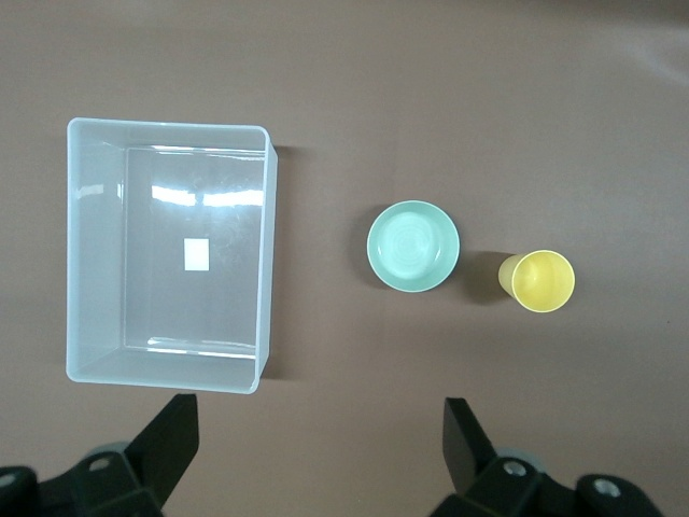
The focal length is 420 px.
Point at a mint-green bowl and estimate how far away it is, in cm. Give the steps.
Pixel: (412, 245)
Edges: (367, 246), (459, 246)
Apparent size = 459 − 367 = 92 px
True size ≈ 12.1 cm
Depth = focal length × true size ÷ apparent size = 420 × 12.1 ÷ 92 = 55.2 cm
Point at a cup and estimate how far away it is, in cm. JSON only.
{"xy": [536, 279], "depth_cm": 57.0}
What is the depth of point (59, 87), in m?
0.584
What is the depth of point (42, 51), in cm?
58.0
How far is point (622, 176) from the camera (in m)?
0.572
